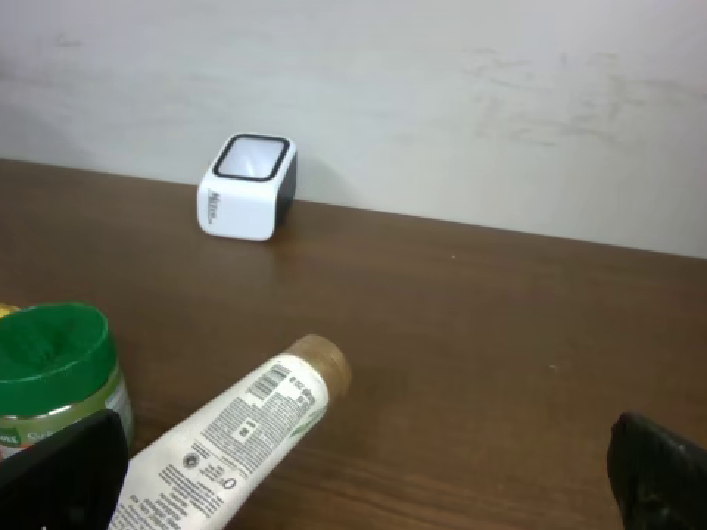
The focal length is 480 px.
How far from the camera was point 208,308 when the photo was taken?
42.6 cm

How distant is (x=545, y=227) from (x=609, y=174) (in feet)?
0.311

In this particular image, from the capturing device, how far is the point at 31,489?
0.230ft

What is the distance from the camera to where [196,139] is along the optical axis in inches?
25.63

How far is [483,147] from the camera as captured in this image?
1.881 feet

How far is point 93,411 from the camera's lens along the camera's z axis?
0.251 meters

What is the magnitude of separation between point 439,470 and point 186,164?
0.546 meters

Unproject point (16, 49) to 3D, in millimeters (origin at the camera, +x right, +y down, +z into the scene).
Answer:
(-454, -292, 647)

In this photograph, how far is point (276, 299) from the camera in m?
0.444

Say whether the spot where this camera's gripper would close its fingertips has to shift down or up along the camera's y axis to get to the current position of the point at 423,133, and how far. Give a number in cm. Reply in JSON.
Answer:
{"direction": "up", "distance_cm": 19.5}

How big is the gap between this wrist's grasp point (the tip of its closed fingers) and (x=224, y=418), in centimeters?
19.0

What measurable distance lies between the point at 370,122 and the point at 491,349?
12.84 inches

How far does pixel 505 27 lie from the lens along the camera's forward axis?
0.510 meters

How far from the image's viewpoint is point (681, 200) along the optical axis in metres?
0.552

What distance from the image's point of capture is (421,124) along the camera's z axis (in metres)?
0.577

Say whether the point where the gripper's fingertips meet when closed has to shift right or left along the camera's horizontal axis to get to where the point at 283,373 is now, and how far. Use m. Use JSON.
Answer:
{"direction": "left", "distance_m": 0.043}

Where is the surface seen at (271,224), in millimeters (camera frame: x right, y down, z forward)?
(-89, -45, 528)

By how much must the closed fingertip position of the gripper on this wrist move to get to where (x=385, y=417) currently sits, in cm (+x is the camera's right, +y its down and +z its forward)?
(2.0, 6.9, 23.1)

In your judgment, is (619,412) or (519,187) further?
(519,187)

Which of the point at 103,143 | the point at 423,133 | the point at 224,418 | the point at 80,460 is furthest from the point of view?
the point at 103,143

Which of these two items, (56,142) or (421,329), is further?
(56,142)

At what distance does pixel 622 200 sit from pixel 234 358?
48.3 centimetres

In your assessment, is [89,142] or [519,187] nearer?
[519,187]

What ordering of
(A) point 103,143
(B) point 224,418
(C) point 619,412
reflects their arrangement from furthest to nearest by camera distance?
(A) point 103,143 > (C) point 619,412 > (B) point 224,418

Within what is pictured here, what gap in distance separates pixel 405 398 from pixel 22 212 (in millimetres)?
514

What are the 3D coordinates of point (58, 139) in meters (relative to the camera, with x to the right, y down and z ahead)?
(-0.429, -0.184, 0.698)

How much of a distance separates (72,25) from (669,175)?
759mm
